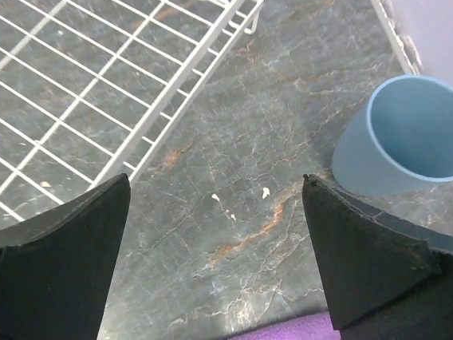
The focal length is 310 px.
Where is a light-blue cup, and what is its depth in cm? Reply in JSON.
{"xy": [408, 142], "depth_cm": 26.9}
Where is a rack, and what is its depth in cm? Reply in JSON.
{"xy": [93, 53], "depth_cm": 34.4}
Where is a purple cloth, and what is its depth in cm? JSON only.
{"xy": [315, 327], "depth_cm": 24.3}
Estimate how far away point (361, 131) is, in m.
0.220
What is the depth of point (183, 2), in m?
0.371
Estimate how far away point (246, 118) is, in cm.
32.1
